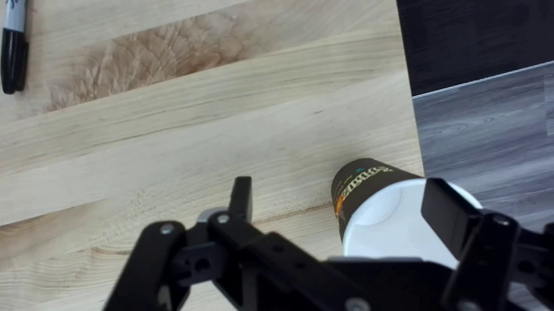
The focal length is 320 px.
Operator: Is the cup more in the foreground than the spot at pixel (x=458, y=99)?
Robot: yes
